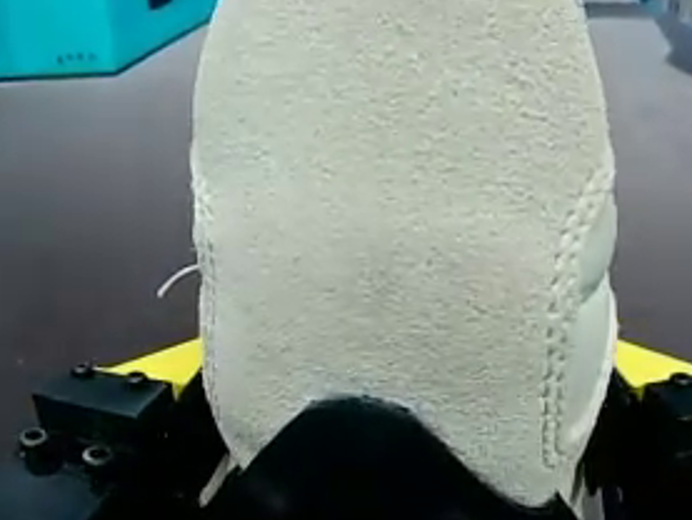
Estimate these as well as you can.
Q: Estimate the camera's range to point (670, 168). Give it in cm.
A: 24.1 cm, roughly.
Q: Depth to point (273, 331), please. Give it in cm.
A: Its depth is about 6.9 cm.
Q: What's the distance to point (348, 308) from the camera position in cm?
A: Estimated at 6.6 cm.
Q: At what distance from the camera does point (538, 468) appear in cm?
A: Estimated at 6.6 cm.
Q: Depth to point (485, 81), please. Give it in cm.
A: Roughly 5.4 cm from the viewpoint.
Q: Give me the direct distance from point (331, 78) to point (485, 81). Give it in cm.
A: 1.8 cm
